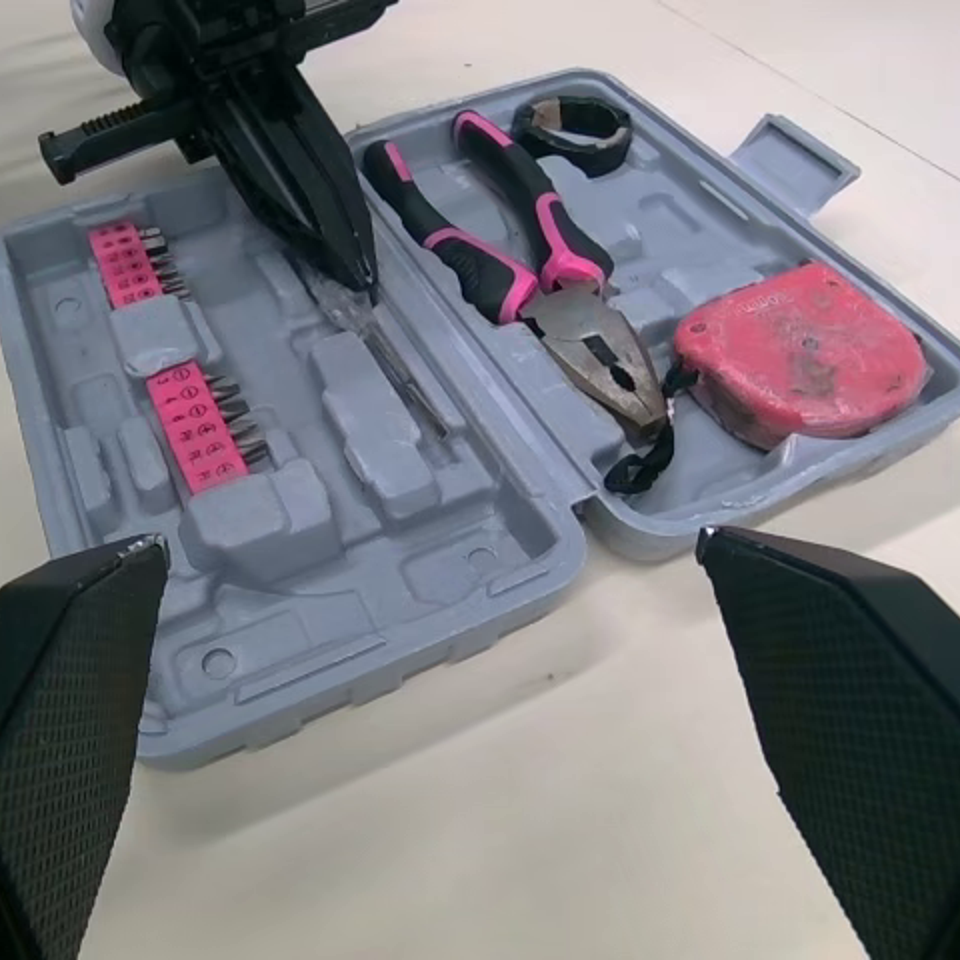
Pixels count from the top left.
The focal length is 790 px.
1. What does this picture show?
A robotic gripper reaches into an open gray plastic toolbox holding pliers, screwdriver bits, a tape measure and a roll of black tape.
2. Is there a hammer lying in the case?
No, there isn't.
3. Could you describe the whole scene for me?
An open gray tool case lies on a pale surface, with pink-and-black pliers, a worn pinkish-red tape measure and a black tape roll on one side and bits in pink holders on the other. A black gripper reaches in from the top over a thin metal item, while two dark textured gripper fingers frame the bottom corners of the view.
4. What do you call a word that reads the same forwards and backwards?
A palindrome
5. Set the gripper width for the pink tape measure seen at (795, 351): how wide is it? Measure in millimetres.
63 millimeters
